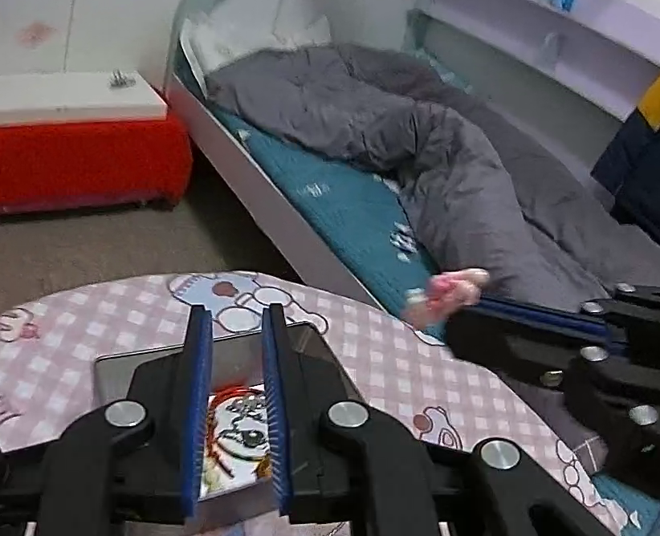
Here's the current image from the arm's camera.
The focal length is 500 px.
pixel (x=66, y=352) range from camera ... 31 cm
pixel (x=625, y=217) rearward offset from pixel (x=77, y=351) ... 111 cm
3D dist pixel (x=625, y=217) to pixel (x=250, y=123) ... 124 cm
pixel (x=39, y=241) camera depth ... 130 cm
